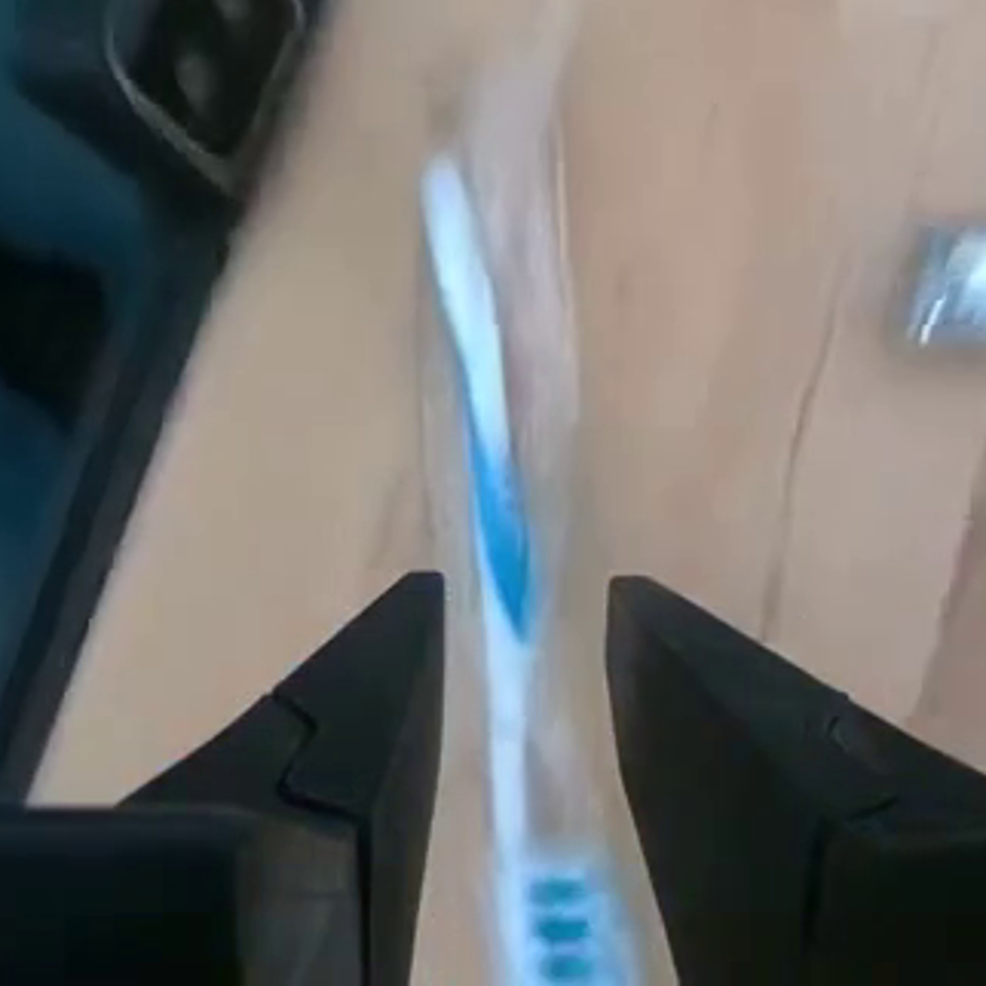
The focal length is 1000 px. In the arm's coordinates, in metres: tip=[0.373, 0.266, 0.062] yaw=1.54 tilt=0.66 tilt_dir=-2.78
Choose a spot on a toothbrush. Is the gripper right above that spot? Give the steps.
Toothbrush: pixel (549, 880)
Going straight down, the gripper lands at: (618, 640)
Offset right in the picture ≈ -0.013 m
Offset up in the picture ≈ -0.039 m
Picture right, in the arm's axes = (cos(yaw), sin(yaw)) = (cos(1.54), sin(1.54)) = (0.031, 1.000)
Picture up, in the arm's axes = (-sin(yaw), cos(yaw)) = (-1.000, 0.031)
Move = offset right × picture right + offset up × picture up = -0.013 × (0.031, 1.000) + (-0.039) × (-1.000, 0.031) = (0.039, -0.014) m
Target = tip + move = (0.373, 0.266) + (0.039, -0.014) = (0.412, 0.252) m
Length of the move = √(0.039² + (-0.014)²) = 0.041 m
Lined up (within 0.02 m)? 0.041 ≥ 0.02, so no
